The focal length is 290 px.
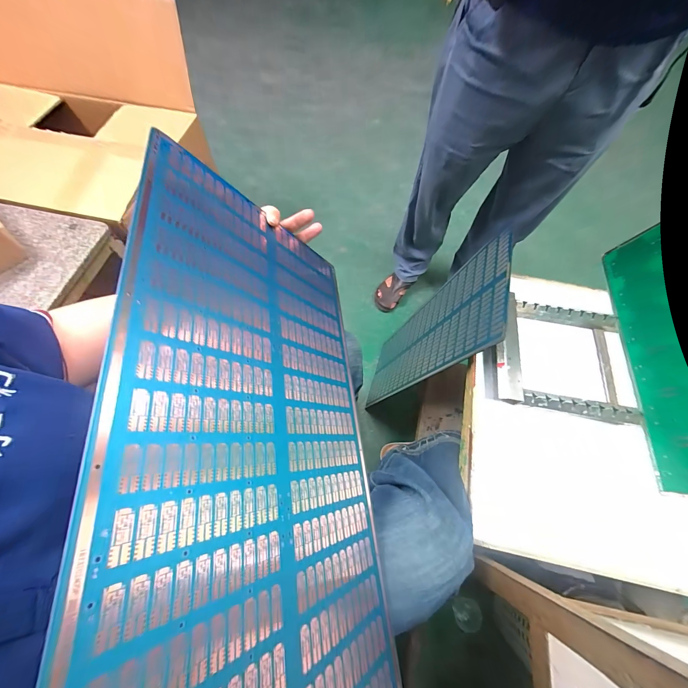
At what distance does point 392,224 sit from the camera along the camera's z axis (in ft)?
3.997

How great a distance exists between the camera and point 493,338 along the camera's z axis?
0.431 meters

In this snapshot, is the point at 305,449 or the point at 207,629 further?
the point at 305,449

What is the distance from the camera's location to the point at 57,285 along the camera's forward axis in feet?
1.729

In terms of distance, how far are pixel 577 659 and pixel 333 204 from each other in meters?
1.418

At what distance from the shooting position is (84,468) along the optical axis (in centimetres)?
14.0

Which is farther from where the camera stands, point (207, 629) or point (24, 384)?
point (24, 384)

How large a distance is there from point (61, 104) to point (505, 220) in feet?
4.047

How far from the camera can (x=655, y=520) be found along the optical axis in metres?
0.414

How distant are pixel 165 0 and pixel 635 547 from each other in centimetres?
125.8

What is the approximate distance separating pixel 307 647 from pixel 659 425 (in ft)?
1.723

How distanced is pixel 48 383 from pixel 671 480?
0.694 m

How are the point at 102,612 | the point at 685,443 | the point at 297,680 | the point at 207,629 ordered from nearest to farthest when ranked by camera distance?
the point at 102,612 → the point at 207,629 → the point at 297,680 → the point at 685,443

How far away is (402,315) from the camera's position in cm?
107.0

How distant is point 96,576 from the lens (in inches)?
5.14

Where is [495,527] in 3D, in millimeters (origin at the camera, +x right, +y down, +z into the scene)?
(204, 248, 393)

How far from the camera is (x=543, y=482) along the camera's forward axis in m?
0.433

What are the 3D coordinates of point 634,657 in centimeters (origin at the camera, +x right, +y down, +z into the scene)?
(18.5, 20.0, 18.5)

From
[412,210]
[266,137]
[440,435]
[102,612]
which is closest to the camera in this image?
[102,612]

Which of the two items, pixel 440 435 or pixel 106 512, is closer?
pixel 106 512

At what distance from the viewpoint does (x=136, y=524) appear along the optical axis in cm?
14.8

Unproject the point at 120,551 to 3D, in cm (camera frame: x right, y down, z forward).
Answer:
(-10.7, 10.0, 14.0)

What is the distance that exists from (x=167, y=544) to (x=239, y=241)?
24.0cm
